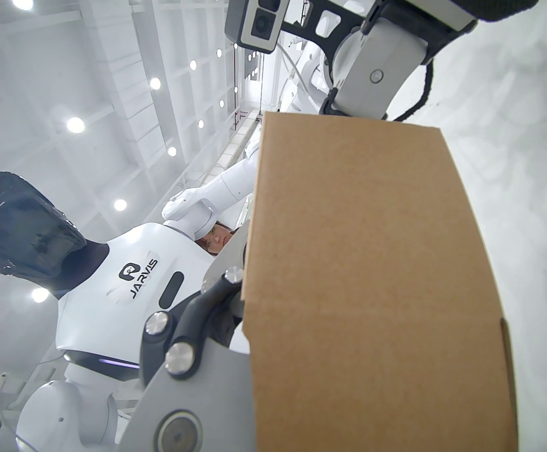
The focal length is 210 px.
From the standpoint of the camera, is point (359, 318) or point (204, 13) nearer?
point (359, 318)

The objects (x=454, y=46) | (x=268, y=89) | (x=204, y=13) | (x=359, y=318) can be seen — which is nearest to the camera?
(x=359, y=318)

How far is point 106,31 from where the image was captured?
3322mm

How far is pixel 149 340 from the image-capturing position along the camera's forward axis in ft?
0.207

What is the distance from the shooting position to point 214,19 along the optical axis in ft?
17.165

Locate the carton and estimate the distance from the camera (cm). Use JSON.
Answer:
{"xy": [376, 279], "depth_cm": 5.8}

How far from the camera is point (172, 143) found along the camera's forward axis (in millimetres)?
5374

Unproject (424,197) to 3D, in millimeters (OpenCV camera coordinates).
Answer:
(60, -7, 74)

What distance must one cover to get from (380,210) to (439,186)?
31 mm

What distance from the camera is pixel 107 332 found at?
303 millimetres

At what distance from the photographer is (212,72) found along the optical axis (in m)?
5.806

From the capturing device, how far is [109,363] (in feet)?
0.998

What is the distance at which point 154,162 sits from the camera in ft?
16.238

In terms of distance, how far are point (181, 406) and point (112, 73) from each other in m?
5.425

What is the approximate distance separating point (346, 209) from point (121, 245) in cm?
46.6

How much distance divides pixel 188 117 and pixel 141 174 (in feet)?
6.858

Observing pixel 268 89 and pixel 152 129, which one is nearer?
pixel 152 129

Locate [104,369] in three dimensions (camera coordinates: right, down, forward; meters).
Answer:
(-0.267, 0.253, 0.309)
